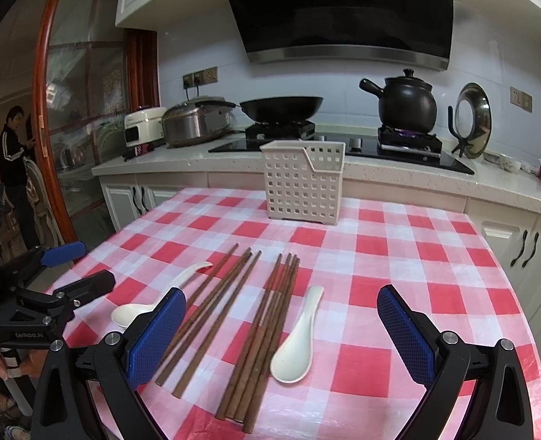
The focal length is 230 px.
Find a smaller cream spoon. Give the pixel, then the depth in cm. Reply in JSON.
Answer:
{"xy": [296, 342], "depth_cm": 20.8}

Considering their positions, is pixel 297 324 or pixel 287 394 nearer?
pixel 287 394

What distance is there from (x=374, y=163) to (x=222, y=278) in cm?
40.3

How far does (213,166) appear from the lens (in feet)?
2.085

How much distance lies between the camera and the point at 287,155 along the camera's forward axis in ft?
1.326

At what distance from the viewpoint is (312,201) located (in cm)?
42.5

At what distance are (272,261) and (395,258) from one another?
19.5 cm

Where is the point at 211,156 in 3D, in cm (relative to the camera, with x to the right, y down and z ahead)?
(-17.6, -18.6, 65.3)

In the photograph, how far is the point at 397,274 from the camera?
0.293 meters

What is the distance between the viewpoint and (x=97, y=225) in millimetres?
1198

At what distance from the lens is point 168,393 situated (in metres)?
0.164

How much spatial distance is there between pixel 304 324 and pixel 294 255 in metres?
0.138

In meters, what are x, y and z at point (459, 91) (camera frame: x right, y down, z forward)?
(0.858, -0.607, 0.673)

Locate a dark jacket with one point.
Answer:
(14,154)

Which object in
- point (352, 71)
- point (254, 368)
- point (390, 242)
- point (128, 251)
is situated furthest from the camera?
point (352, 71)

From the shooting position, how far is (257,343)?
8.53 inches

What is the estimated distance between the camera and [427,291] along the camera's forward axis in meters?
0.252

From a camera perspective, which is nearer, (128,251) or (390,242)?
(390,242)

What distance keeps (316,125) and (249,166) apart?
601 millimetres
